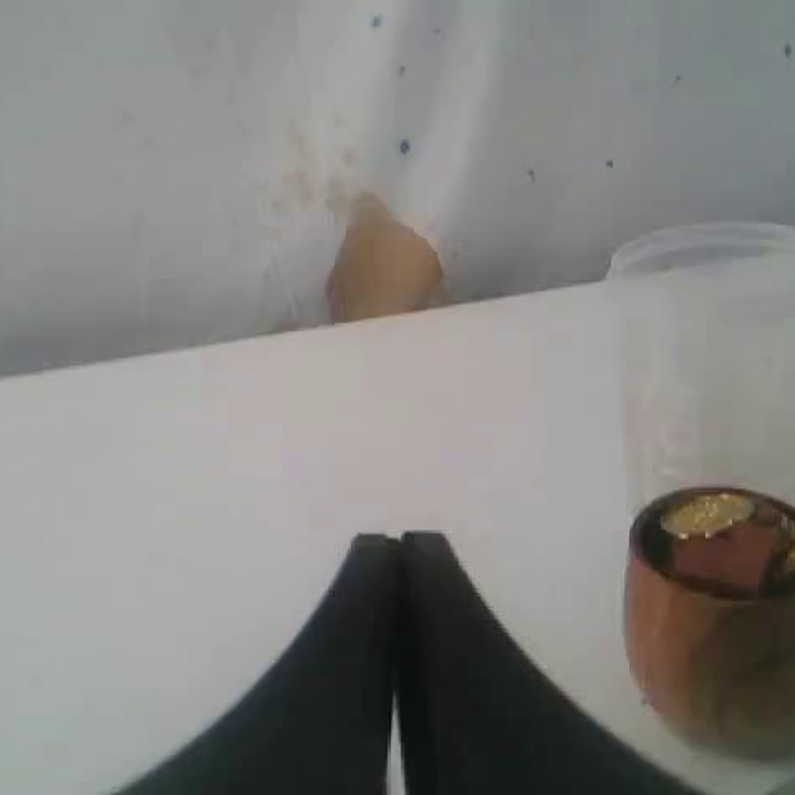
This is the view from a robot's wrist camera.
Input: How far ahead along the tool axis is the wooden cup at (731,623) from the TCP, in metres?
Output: roughly 0.133 metres
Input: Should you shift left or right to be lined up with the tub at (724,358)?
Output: right
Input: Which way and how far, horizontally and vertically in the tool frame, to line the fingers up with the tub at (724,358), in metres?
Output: right by 0.142 metres; down by 0.049 metres
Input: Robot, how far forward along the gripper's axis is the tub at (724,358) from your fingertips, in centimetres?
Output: roughly 22.5 centimetres
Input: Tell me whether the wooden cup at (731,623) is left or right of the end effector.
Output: right
